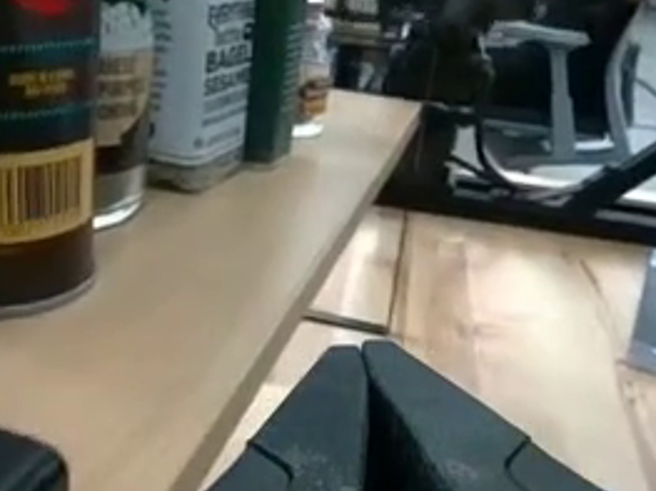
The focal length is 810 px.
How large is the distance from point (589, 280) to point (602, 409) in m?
0.186

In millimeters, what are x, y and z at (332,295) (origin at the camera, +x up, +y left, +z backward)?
(-33, -3, -536)

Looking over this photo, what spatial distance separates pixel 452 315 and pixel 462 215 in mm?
240

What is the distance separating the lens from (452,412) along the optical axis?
0.082 metres

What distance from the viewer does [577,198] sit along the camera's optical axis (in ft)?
2.484

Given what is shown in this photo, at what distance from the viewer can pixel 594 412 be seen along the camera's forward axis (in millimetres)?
438

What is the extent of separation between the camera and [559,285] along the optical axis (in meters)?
0.594

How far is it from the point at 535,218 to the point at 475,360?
0.314m

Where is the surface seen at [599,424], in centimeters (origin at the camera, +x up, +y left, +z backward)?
(-9.4, -14.1, -42.9)

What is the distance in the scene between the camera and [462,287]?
0.573 metres

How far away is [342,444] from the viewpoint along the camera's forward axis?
0.074 m

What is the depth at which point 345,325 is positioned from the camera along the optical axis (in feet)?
1.640

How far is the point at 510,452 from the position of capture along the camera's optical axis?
0.073 meters

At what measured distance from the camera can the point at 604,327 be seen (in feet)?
1.771

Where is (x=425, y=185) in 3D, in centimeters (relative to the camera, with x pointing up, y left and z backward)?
(5.5, -8.9, -75.2)
